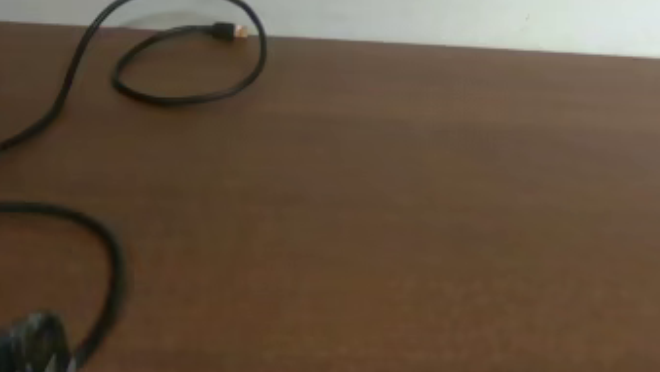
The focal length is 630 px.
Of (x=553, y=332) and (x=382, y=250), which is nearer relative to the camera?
(x=553, y=332)

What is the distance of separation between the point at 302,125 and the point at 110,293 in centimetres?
19.7

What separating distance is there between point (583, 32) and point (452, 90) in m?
0.167

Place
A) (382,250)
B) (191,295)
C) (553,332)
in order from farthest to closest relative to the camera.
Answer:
(382,250) → (191,295) → (553,332)

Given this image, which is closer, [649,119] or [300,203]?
[300,203]

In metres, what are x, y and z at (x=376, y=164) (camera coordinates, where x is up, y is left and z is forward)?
(0.015, -0.033, 0.442)

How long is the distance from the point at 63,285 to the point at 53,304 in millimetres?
13

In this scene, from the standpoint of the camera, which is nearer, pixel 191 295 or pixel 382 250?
pixel 191 295

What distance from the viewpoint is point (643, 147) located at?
1.518ft

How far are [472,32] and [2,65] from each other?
1.391ft

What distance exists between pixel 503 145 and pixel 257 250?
0.205 metres

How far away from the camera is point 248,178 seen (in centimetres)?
42.9

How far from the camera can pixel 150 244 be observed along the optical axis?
0.377m

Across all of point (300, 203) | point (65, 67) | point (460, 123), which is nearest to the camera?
point (300, 203)

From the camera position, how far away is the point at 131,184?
42.5cm

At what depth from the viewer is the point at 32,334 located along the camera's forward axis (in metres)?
0.090

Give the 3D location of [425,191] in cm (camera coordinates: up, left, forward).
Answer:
(-0.3, -6.3, 41.7)

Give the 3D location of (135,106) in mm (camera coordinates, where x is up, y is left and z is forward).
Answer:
(63, 151, 506)

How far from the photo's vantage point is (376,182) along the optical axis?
0.427 m

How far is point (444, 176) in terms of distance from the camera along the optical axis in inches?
16.98

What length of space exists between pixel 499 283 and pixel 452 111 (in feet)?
0.631

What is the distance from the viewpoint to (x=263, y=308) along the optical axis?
0.336 metres

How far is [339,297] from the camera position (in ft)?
1.127
